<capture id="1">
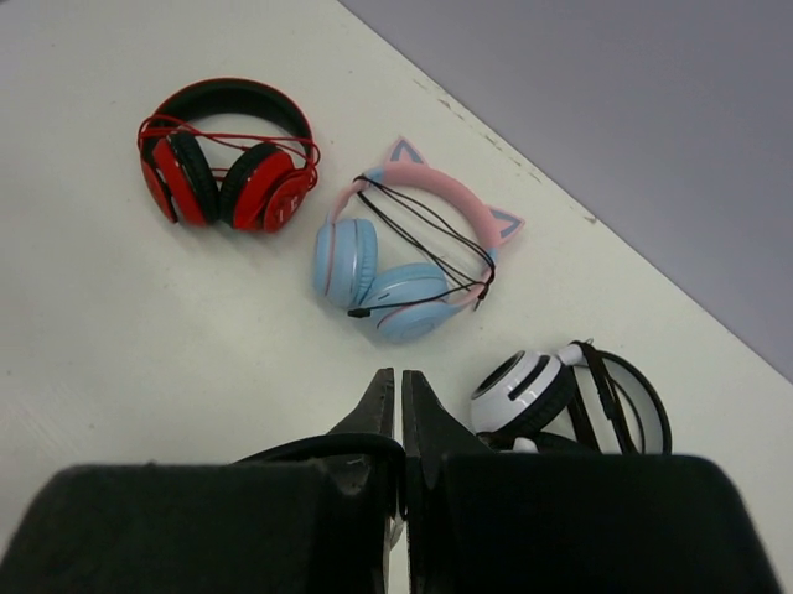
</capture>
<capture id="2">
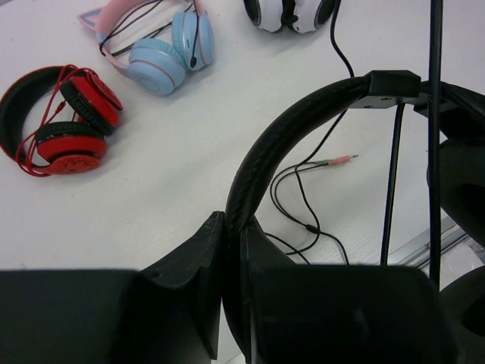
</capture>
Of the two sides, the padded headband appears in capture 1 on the left.
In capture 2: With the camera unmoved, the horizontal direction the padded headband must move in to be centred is right.
